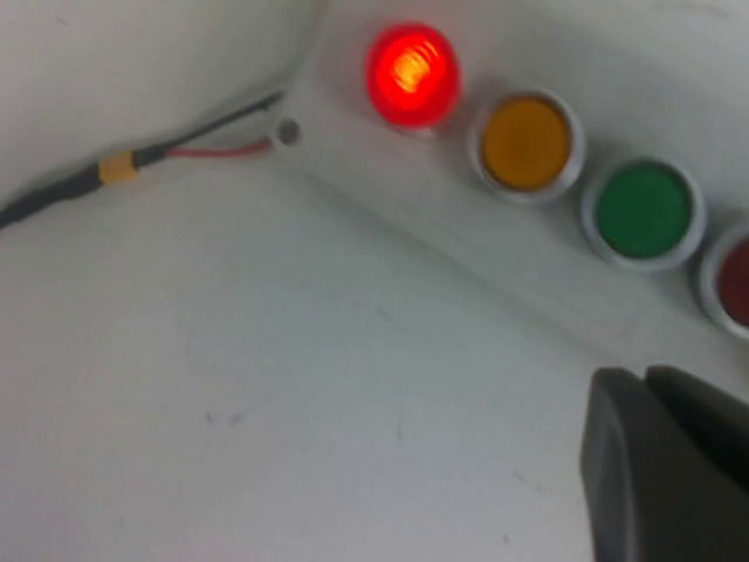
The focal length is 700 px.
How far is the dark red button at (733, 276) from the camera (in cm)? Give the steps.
Physical span ~ 1.8 cm
Endpoints: (733, 249), (733, 319)
Apparent span = 319 - 249 = 70 px
Depth = focal length * physical span / apparent span = 700 * 1.8 / 70 = 18.0 cm
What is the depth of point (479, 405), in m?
0.28
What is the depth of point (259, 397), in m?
0.29
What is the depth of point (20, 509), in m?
0.32
